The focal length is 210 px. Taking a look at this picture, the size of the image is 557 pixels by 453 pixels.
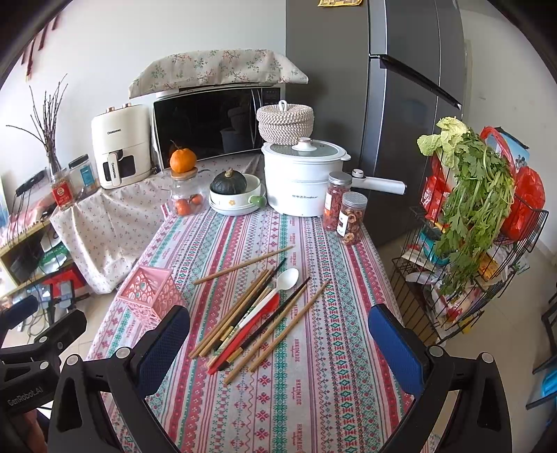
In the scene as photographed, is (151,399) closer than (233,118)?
Yes

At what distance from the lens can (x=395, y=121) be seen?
21.53 inches

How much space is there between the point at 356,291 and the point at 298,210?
271 millimetres

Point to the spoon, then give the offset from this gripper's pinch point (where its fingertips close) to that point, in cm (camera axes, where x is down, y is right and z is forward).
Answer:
(287,278), offset (2.9, 1.3, 28.6)

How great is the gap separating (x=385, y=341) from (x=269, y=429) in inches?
9.33

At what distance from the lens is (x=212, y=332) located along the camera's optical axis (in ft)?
1.08

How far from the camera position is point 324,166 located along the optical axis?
0.48 m

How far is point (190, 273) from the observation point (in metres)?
0.44

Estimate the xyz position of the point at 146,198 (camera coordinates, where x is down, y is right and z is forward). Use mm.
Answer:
(-171, -492, 670)

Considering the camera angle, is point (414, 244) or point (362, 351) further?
point (414, 244)

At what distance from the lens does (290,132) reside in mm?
525

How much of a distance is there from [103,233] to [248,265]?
641mm

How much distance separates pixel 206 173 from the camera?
0.63m

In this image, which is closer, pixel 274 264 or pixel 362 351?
pixel 362 351

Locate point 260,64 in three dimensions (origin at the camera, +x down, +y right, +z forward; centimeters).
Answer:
(-59.6, -6.5, 52.1)

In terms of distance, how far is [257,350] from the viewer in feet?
1.01

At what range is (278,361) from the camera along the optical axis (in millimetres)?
292

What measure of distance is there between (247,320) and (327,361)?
5.75 inches
